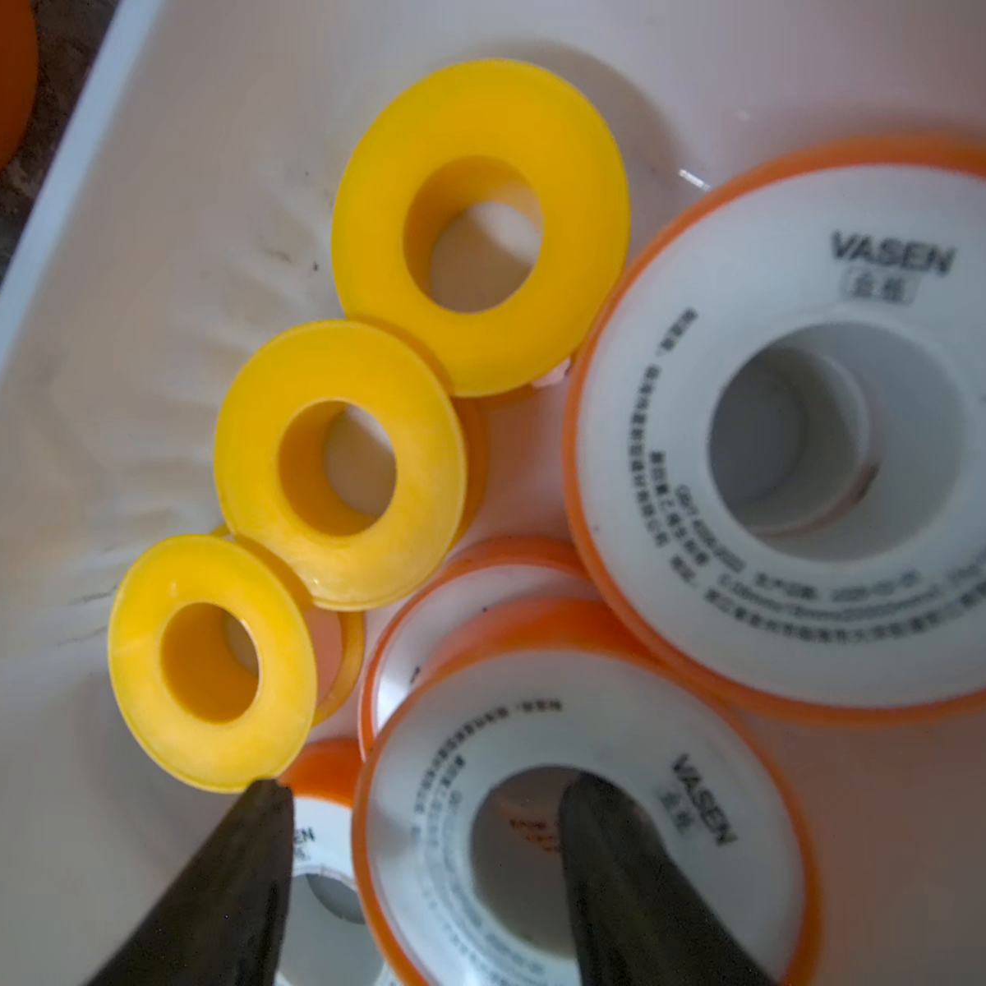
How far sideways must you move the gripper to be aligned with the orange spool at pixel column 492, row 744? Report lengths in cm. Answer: Right: 1.0 centimeters
